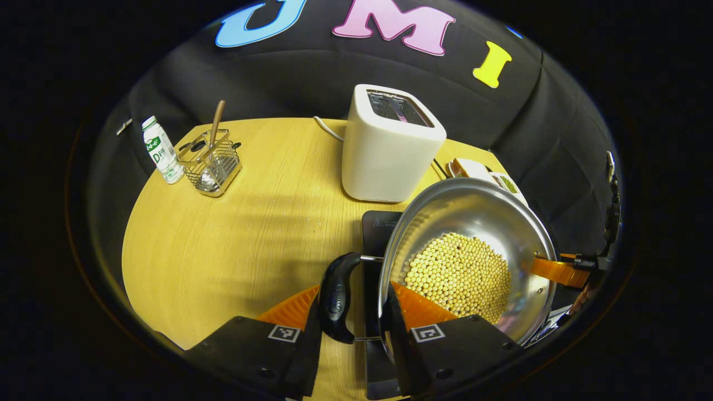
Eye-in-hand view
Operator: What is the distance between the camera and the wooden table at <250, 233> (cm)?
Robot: approximately 20.7 centimeters
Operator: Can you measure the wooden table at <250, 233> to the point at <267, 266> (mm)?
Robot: approximately 57 millimeters
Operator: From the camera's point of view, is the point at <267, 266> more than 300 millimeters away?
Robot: no
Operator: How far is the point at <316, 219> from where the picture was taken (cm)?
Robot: approximately 23.6 centimeters
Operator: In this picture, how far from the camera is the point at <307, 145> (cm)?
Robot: approximately 33.3 centimeters
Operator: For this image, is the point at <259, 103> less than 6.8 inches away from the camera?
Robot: no
